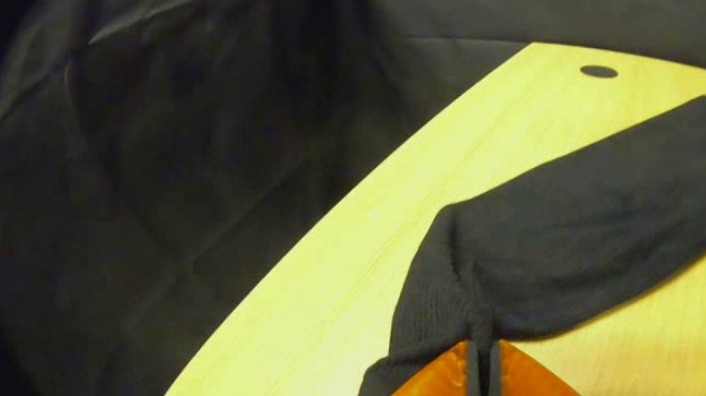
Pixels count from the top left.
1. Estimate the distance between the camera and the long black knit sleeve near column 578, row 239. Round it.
0.15 meters.
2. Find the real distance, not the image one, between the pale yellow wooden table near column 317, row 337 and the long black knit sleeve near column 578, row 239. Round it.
0.16 meters.
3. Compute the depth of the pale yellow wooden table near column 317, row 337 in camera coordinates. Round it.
0.18 meters.
